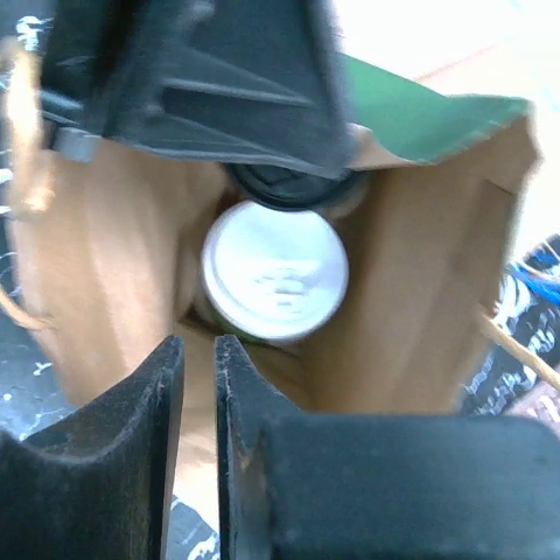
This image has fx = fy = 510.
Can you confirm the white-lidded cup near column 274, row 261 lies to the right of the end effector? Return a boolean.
True

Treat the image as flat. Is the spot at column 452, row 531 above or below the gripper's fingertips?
Below

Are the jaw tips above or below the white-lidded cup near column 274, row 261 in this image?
Below

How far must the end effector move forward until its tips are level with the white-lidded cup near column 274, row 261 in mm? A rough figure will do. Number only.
123

